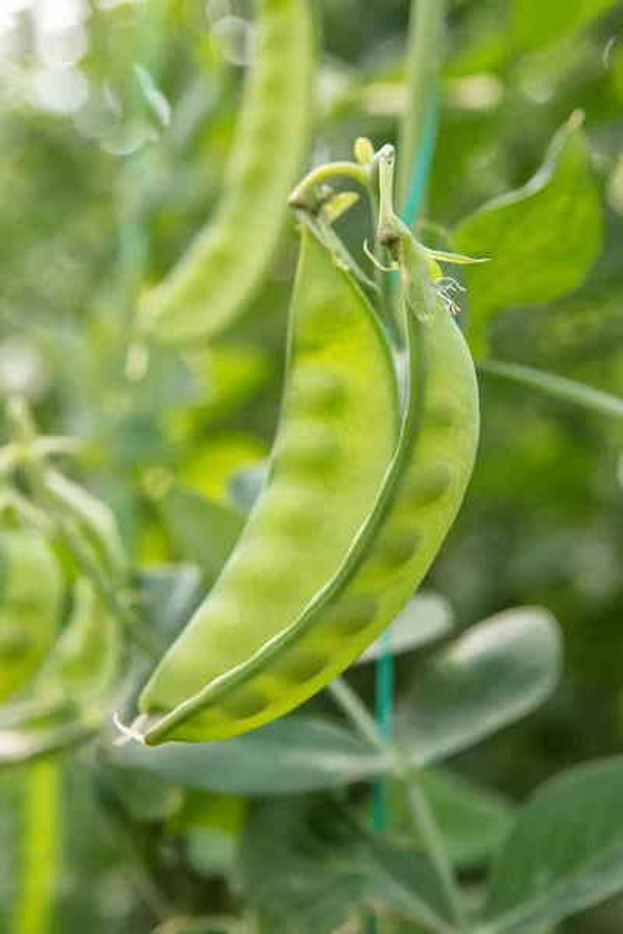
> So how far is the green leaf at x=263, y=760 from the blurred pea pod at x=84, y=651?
Approx. 4.2 centimeters.
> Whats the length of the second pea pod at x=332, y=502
Approx. 7.9 centimeters.
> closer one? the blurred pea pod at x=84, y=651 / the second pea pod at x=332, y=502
The second pea pod.
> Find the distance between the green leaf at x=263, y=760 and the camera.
Approx. 30.4 centimeters.
